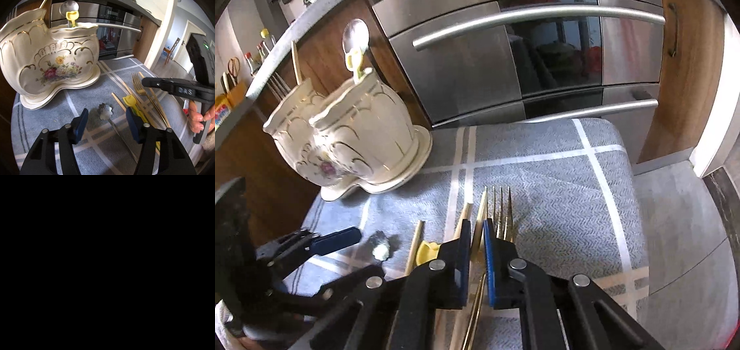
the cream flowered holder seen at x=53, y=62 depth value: 8.6 centimeters.
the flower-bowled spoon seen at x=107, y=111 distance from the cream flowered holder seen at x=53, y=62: 11.3 centimeters.
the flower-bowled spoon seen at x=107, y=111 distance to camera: 14.0 centimeters.
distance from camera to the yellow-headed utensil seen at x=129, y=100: 16.0 centimeters.
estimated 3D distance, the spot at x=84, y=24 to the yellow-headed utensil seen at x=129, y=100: 17.2 centimeters.
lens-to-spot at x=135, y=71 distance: 24.1 centimeters.
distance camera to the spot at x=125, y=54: 60.4 centimeters.
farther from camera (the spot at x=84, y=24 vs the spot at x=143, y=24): The spot at x=143, y=24.
